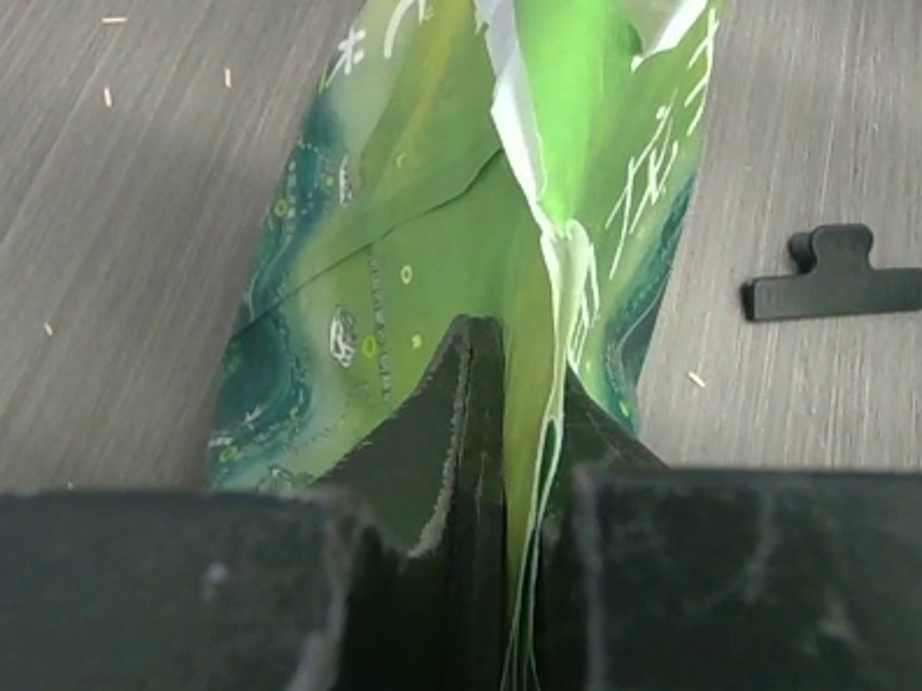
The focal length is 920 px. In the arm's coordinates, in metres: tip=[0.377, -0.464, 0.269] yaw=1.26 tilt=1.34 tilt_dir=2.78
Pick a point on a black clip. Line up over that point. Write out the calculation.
Black clip: pixel (834, 282)
Going straight down, the gripper lands at: (503, 340)
Offset right in the picture ≈ 0.211 m
Offset up in the picture ≈ 0.122 m
Picture right, in the arm's axes = (cos(yaw), sin(yaw)) = (cos(1.26), sin(1.26)) = (0.306, 0.952)
Picture up, in the arm's axes = (-sin(yaw), cos(yaw)) = (-0.952, 0.306)
Move = offset right × picture right + offset up × picture up = 0.211 × (0.306, 0.952) + 0.122 × (-0.952, 0.306) = (-0.052, 0.238) m
New position = tip + move = (0.377, -0.464) + (-0.052, 0.238) = (0.325, -0.226) m
Distance to move = √((-0.052)² + 0.238²) = 0.244 m
Lined up to begin with (within 0.02 m)? 0.244 ≥ 0.02, so no
